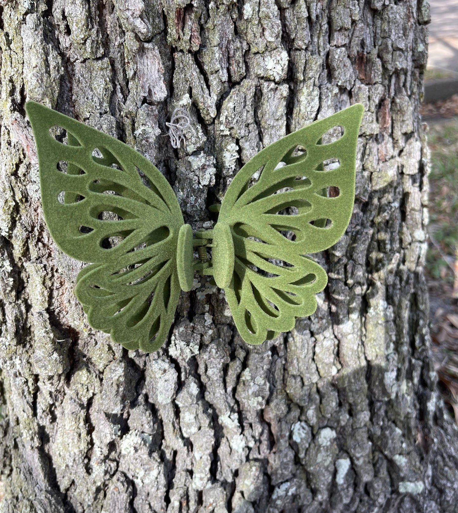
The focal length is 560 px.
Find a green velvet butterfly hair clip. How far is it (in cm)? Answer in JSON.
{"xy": [161, 243], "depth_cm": 18.9}
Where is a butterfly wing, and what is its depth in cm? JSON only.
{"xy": [112, 226], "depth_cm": 18.1}
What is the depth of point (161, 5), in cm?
19.4
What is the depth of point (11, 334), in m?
0.226
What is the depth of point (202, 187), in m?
0.207
